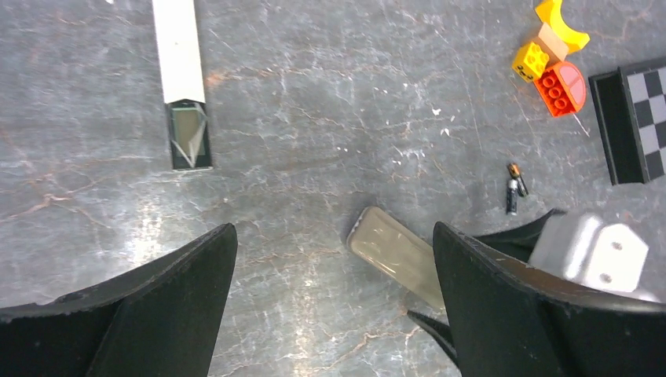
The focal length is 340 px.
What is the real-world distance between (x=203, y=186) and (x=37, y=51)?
0.151 meters

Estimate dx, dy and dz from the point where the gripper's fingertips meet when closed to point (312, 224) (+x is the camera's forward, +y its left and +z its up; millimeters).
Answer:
(168, 23, -14)

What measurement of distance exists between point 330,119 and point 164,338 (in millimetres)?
266

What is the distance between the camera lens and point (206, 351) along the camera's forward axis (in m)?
0.115

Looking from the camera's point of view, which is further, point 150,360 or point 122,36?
point 122,36

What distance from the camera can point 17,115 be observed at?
242 millimetres

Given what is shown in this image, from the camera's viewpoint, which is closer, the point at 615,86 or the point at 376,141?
the point at 376,141

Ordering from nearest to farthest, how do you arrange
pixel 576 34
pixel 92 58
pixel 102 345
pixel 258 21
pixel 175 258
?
pixel 102 345, pixel 175 258, pixel 92 58, pixel 258 21, pixel 576 34

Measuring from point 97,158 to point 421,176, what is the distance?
0.292m

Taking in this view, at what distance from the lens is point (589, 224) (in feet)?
0.573

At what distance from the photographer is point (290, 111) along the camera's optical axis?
12.37 inches

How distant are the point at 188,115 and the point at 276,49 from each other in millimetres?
107

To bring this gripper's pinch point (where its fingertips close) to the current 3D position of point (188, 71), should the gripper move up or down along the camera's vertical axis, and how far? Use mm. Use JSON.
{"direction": "up", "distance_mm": 110}

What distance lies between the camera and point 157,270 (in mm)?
93

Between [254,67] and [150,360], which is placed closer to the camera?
[150,360]

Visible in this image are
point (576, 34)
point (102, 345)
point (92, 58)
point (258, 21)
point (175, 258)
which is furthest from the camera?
point (576, 34)

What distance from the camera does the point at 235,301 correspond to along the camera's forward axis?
28.9 cm

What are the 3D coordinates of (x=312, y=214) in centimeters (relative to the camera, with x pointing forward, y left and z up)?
(31.7, 2.5, -2.3)

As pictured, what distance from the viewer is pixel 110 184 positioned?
10.25 inches

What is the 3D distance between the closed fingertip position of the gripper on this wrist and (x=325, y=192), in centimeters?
17.5

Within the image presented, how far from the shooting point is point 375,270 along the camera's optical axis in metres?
0.337

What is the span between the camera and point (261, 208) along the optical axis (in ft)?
0.988

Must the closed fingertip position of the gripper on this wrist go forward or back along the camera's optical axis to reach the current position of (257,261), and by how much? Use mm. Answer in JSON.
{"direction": "forward", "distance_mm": 148}

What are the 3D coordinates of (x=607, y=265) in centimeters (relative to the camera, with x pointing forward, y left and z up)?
(16.7, -13.4, -3.8)

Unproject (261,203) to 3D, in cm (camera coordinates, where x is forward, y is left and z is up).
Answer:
(30.1, 6.8, -1.2)

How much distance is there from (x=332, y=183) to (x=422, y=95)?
0.143 meters

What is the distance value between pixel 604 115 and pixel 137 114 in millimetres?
567
